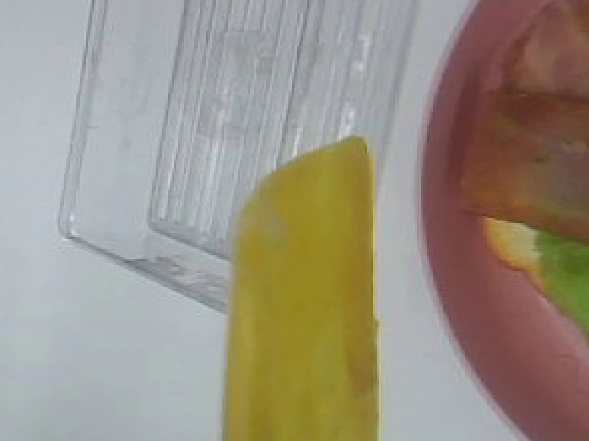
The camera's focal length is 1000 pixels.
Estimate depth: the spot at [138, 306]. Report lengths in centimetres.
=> Roughly 49.7 centimetres.
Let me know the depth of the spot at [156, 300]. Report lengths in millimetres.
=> Roughly 488 millimetres.
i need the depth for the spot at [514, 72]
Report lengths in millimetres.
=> Roughly 341 millimetres.
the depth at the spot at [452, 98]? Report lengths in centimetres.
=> Roughly 35.2 centimetres.
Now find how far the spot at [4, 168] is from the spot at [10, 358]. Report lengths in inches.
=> Roughly 4.4 inches.
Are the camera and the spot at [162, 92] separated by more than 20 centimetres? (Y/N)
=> Y.
